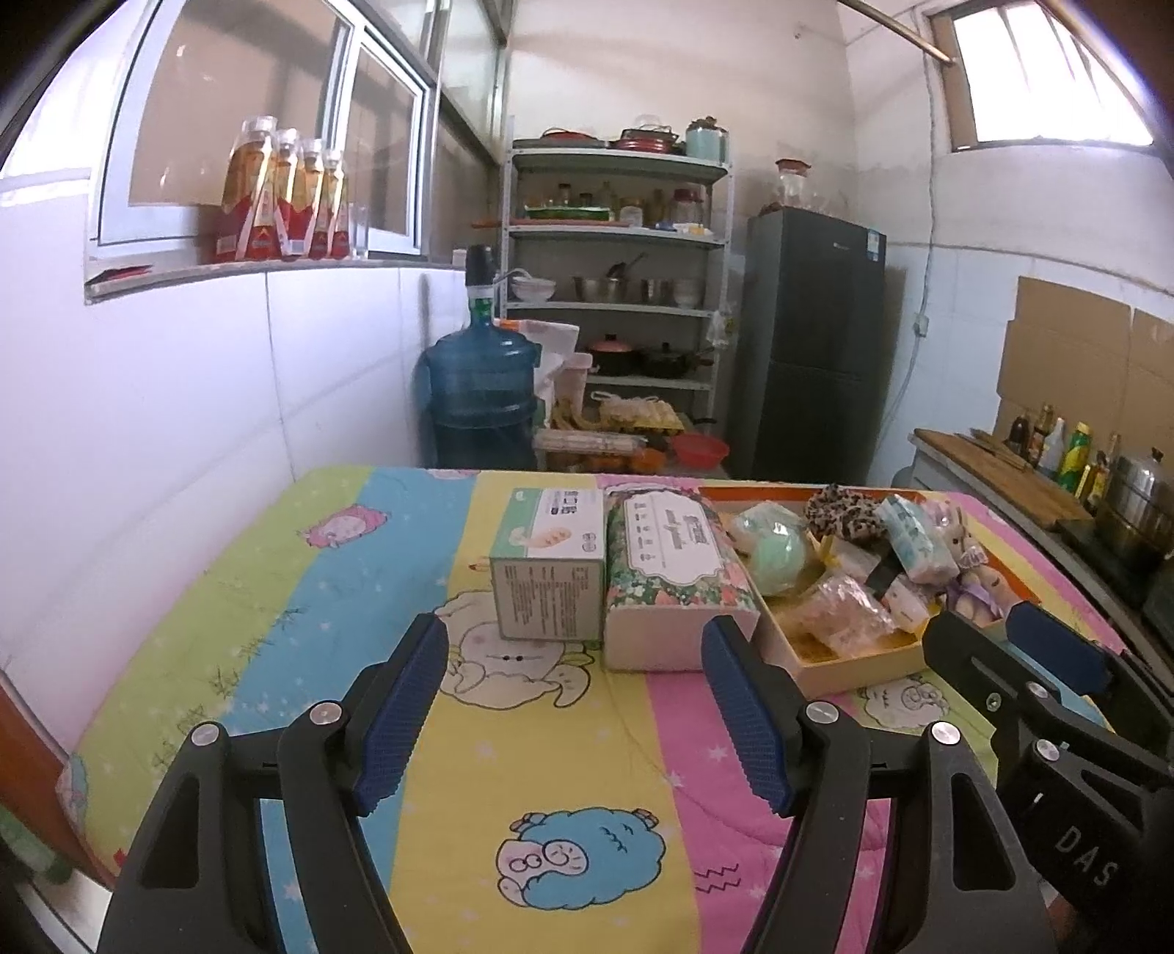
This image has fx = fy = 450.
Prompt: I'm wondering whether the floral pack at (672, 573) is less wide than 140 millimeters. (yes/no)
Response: Yes.

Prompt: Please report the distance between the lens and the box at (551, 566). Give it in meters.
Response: 0.252 meters or so.

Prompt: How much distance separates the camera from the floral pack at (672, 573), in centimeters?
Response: Estimated at 25.1 centimeters.

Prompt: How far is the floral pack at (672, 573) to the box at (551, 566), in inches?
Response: Around 2.7 inches.

